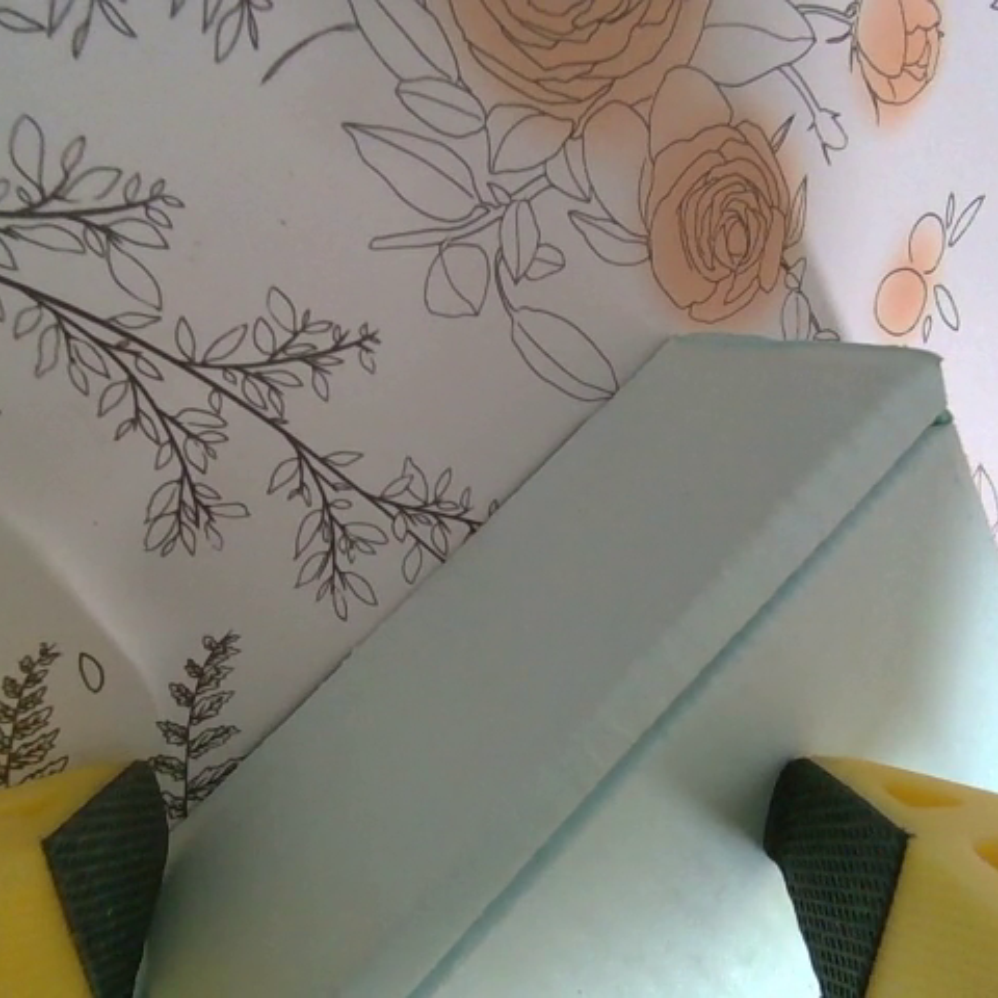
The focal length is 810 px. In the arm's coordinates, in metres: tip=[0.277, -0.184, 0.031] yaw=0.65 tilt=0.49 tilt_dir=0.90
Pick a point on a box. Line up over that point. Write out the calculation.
Box: at (747, 576)
Where the gripper would land: (467, 796)
Error right in the image ≈ 0.021 m
Error up in the image ≈ 0.031 m
Image right, in the arm's axes = (cos(yaw), sin(yaw)) = (cos(0.65), sin(0.65)) = (0.796, 0.605)
Image up, in the arm's axes = (-sin(yaw), cos(yaw)) = (-0.605, 0.796)
Move = error right × image right + error up × image up = 0.021 × (0.796, 0.605) + 0.031 × (-0.605, 0.796) = (-0.002, 0.037) m
Target = tip + move = (0.277, -0.184) + (-0.002, 0.037) = (0.275, -0.147) m
Length of the move = √((-0.002)² + 0.037²) = 0.037 m
Lined up before moving (within 0.02 m)? 0.037 ≥ 0.02, so no
